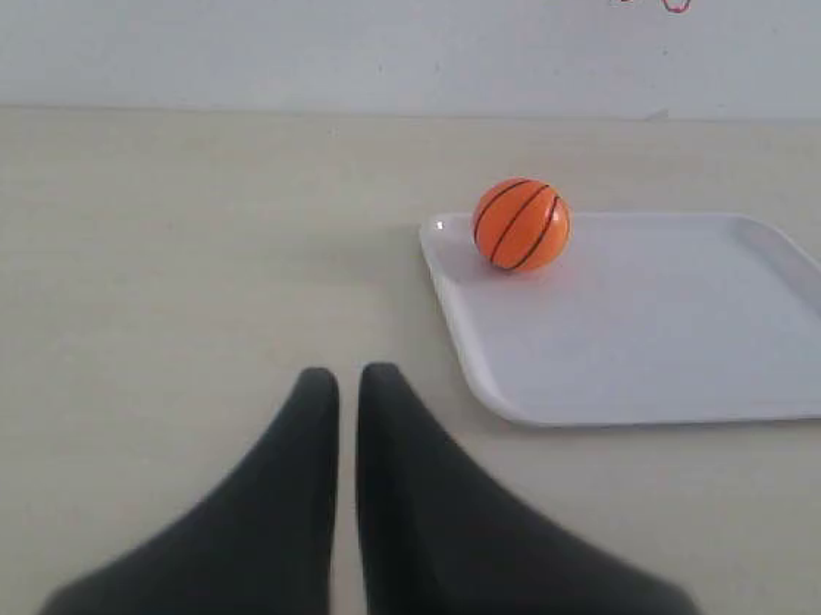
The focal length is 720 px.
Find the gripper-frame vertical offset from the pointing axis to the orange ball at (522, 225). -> down 2.4 in
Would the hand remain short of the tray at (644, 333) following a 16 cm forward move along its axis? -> yes
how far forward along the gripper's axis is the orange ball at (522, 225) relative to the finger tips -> 12.3 in
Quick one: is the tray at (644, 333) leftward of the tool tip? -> no
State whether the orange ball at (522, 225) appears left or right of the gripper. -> right
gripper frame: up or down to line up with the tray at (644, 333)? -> down
